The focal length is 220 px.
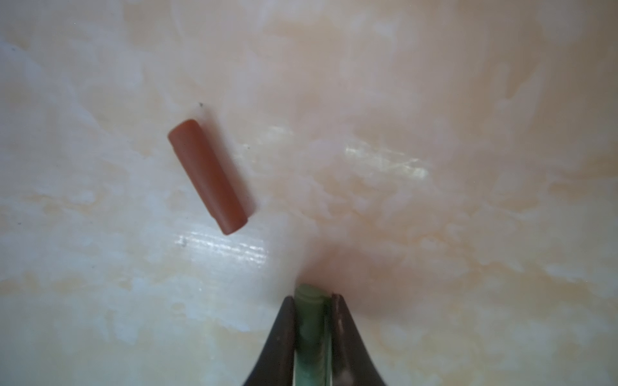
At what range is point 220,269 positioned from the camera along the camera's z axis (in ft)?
0.33

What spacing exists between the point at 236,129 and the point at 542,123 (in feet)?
0.40

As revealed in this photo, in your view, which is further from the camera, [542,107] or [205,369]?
[205,369]

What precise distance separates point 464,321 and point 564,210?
0.06 meters

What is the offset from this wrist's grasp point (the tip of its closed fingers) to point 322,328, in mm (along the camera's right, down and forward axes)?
(4, 1, -11)

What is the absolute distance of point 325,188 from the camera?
91 mm

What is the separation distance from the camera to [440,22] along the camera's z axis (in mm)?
78

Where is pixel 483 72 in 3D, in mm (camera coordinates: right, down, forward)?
(65, -40, 81)

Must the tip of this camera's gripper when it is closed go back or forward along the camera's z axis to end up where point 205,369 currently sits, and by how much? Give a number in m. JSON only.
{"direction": "forward", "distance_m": 0.017}

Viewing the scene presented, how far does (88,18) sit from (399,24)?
0.12 m

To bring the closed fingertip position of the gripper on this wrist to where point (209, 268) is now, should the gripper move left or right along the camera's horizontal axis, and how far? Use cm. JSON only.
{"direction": "left", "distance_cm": 4.8}

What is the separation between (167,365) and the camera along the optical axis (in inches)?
4.44

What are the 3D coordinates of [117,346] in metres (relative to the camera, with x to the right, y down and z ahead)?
(-0.100, 0.077, 0.112)

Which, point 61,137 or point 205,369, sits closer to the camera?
point 61,137

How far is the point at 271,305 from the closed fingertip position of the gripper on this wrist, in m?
0.02

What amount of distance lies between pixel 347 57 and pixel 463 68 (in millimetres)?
44

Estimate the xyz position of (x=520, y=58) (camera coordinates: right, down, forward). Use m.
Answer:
(0.078, -0.044, 0.080)

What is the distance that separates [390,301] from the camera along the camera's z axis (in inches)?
3.99

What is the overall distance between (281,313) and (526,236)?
10.8 centimetres

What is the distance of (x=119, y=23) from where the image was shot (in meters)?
0.08

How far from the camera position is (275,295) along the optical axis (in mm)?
102

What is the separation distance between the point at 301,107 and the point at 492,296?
0.12 metres

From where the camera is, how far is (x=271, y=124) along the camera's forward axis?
0.09m

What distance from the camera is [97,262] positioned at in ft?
0.34
